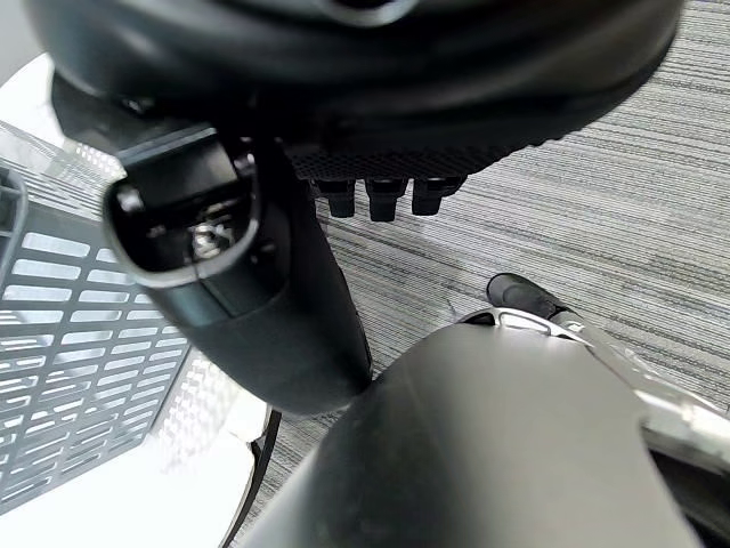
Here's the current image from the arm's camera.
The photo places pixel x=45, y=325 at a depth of 22.0 cm.
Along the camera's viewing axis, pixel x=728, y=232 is 52.7 cm out.
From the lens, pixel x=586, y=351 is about 9.9 cm away.
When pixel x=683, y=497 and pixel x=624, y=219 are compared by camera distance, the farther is pixel x=624, y=219.
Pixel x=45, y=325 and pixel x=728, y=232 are 83.3 cm apart.
